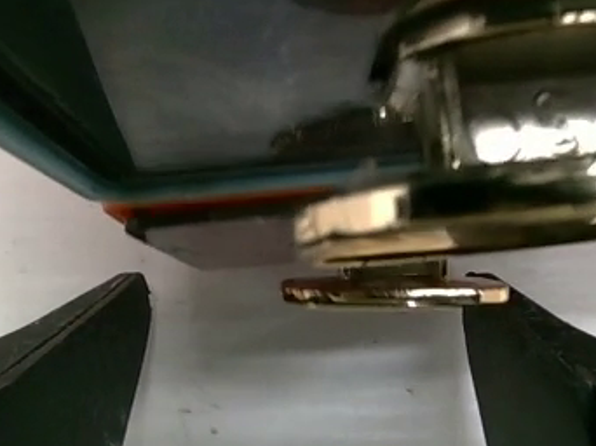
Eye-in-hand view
### ok so the spot at x=502, y=373 and the spot at x=302, y=157, which one is further away from the camera in this shot
the spot at x=502, y=373

### distance from camera to the spot at x=513, y=309, in cm?
about 11.5 centimeters

### I'm trying to figure out if the spot at x=351, y=314 or the spot at x=499, y=337 is closer to the camera. Which?
the spot at x=499, y=337

### From where this photo was taken, how far away is the spot at x=72, y=201, in cm?
about 15.8 centimeters

### What's the as-the-crow-flies distance from the spot at x=502, y=373 to the spot at x=302, y=157, in cm?
about 6.0 centimeters

### Find the distance between the spot at x=269, y=152 and the camera. Use cm.
about 8.0 centimeters

### Between the spot at x=513, y=309 and the spot at x=269, y=152, how far is it, in cm?
about 5.8 centimeters

### need distance the spot at x=499, y=337 to the spot at x=351, y=314
Use cm.
about 4.1 centimeters

